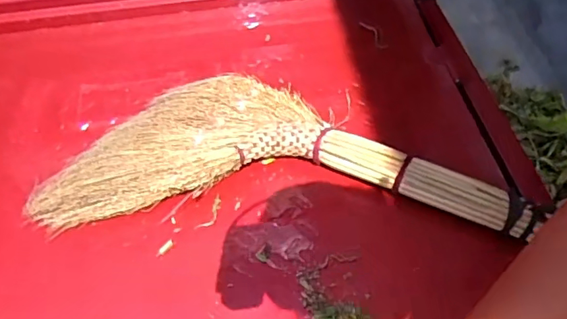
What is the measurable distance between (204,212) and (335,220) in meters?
0.173

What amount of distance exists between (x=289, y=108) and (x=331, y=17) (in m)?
0.270

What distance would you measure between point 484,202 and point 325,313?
0.236 m

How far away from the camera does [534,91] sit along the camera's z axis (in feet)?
5.179

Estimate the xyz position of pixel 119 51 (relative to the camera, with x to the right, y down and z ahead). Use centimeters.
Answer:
(-29.8, -19.7, 93.4)

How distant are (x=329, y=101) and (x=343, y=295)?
0.349m

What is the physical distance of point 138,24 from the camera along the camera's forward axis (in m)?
0.972

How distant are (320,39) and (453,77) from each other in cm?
23.7

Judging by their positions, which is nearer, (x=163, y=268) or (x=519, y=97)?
(x=163, y=268)

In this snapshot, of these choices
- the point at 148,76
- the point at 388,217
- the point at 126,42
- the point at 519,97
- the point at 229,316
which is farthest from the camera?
the point at 519,97

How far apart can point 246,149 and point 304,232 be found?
0.142m

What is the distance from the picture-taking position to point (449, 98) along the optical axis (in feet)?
2.641

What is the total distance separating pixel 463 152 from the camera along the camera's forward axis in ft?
2.388

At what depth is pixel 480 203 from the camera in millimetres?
627

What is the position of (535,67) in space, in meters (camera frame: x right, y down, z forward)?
(0.791, -0.289, 1.613)

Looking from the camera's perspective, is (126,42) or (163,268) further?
(126,42)

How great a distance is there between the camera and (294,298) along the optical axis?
0.599 m

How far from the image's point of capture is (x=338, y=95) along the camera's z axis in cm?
82.9

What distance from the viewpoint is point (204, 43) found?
3.015 feet

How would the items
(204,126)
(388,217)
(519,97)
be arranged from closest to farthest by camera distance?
(388,217) < (204,126) < (519,97)

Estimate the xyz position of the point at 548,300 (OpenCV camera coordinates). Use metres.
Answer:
(0.195, 0.104, 0.378)

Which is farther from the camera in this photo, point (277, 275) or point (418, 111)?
point (418, 111)

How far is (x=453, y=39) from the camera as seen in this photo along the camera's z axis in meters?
0.901
